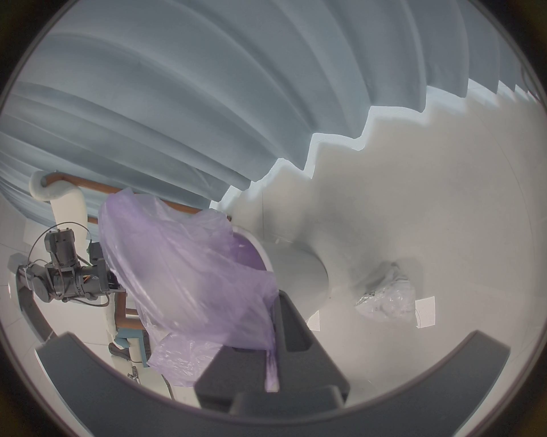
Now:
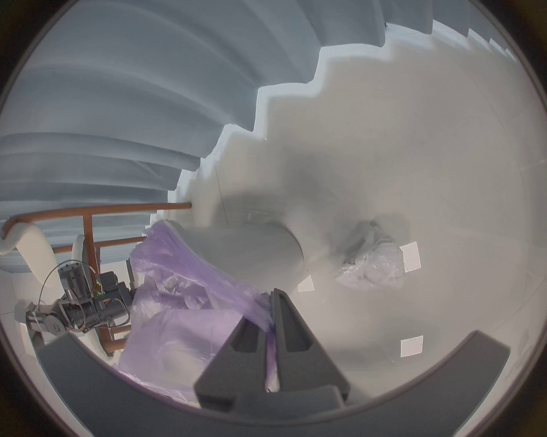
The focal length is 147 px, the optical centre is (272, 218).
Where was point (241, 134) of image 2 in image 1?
[291, 170]
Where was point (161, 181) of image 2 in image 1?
[210, 191]
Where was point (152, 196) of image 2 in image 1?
[197, 201]
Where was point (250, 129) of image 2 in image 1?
[301, 168]
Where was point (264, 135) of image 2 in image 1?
[311, 175]
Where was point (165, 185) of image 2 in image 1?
[211, 195]
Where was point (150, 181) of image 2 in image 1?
[200, 188]
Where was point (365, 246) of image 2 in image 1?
[385, 281]
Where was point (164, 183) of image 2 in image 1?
[212, 193]
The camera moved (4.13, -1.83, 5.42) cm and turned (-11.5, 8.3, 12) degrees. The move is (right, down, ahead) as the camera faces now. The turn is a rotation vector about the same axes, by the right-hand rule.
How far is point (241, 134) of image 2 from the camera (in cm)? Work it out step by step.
Same point in image 1: (291, 170)
Lens distortion: too large to triangulate
Estimated depth ~ 38.3 cm
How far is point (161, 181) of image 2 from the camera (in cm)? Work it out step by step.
Same point in image 1: (210, 191)
Lens distortion: too large to triangulate
Estimated depth ~ 48.3 cm
